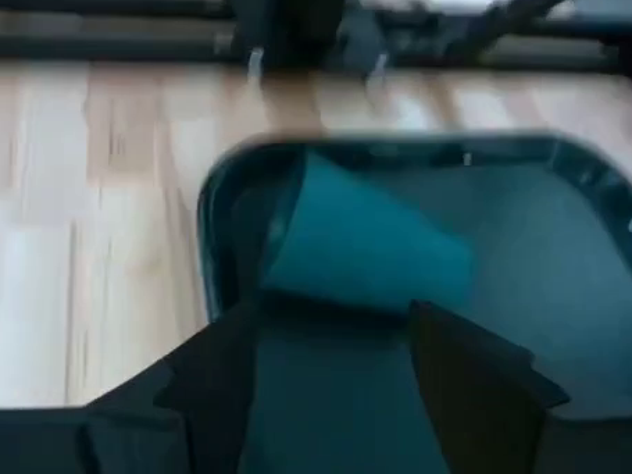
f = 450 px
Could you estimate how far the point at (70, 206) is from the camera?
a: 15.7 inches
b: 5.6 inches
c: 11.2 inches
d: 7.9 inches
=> c
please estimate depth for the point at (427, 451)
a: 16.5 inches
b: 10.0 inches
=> b
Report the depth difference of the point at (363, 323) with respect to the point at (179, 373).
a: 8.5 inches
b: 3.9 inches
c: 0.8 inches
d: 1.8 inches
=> a
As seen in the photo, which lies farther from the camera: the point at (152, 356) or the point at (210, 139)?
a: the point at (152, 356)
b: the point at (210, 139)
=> b
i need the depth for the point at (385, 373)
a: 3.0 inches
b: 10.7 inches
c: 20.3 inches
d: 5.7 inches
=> b
